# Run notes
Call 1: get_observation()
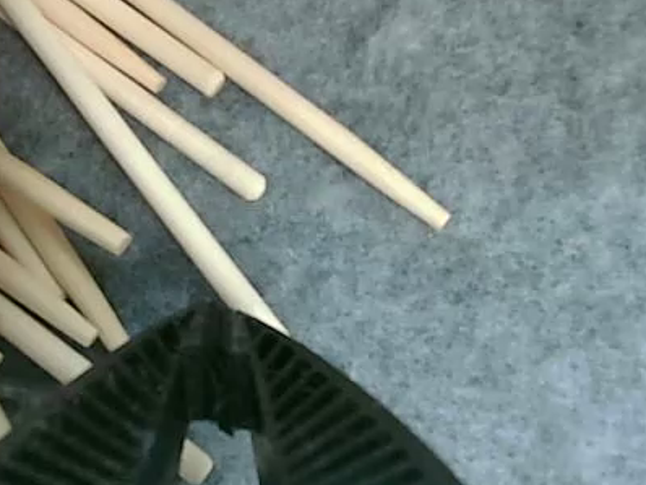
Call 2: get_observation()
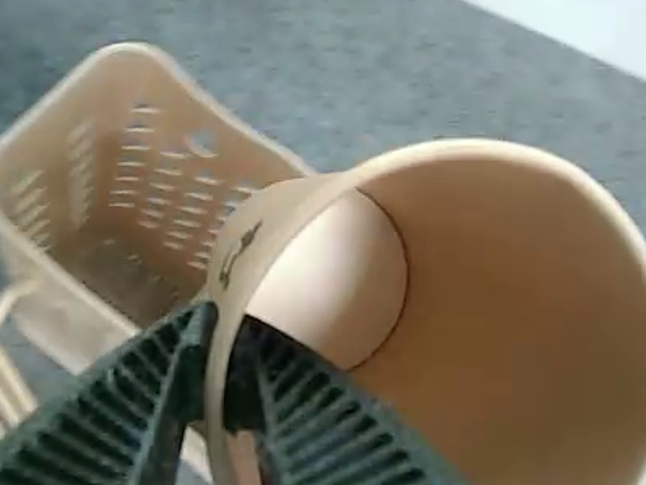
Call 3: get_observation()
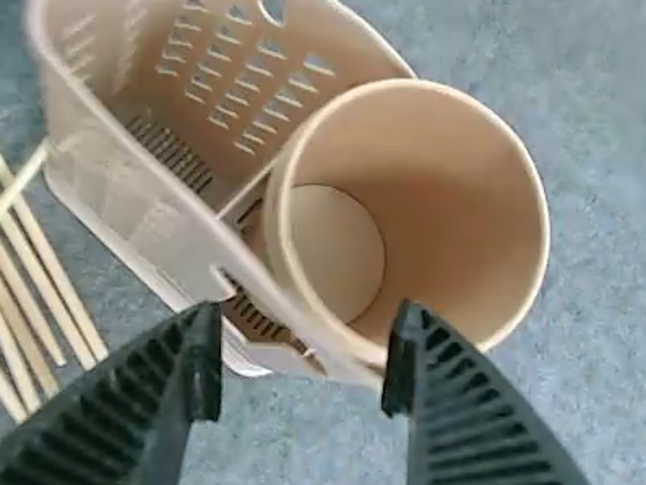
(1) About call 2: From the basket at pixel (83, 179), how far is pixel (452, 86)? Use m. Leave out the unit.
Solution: 0.263
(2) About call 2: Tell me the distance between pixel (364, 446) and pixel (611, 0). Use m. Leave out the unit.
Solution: 0.449
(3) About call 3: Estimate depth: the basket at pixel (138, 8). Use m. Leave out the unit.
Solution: 0.240
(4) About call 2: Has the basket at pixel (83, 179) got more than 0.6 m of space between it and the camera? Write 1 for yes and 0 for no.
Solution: 0
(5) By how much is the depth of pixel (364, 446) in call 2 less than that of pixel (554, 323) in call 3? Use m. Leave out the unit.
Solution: 0.307
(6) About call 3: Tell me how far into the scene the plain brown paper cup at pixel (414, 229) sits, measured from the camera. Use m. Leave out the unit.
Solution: 0.264
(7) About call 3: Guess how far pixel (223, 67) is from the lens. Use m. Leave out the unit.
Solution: 0.276
